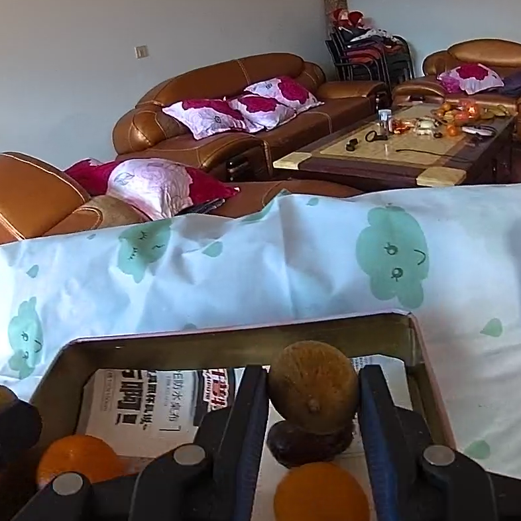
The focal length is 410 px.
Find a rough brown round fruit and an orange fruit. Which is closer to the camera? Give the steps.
Rough brown round fruit: pixel (313, 388), depth ≈ 10.9 cm
Orange fruit: pixel (321, 505), depth ≈ 13.1 cm
Compare the depths: 10.9 < 13.1
Answer: rough brown round fruit
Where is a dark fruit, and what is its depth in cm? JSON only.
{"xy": [291, 445], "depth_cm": 15.6}
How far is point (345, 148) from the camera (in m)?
1.708
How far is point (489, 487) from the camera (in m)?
0.066
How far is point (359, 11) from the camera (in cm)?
380.7
